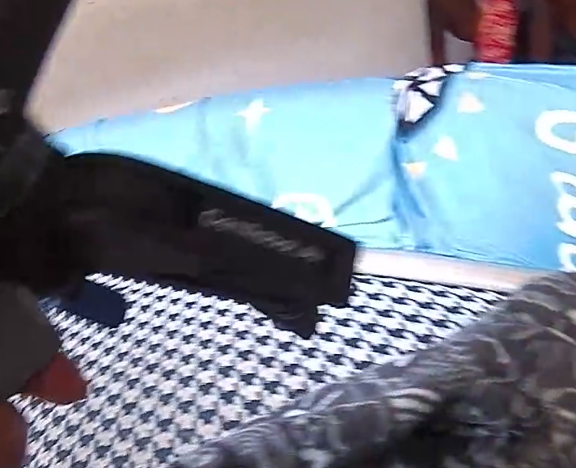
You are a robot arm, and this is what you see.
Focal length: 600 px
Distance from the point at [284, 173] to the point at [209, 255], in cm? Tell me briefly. It comes to 50.0 cm.
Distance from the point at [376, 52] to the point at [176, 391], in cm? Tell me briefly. It comes to 170.2 cm.
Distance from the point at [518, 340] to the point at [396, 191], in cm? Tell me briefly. It comes to 27.4 cm.
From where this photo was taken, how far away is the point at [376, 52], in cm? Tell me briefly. Estimated at 193.8 cm.
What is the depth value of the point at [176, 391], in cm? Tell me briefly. Estimated at 44.9 cm.
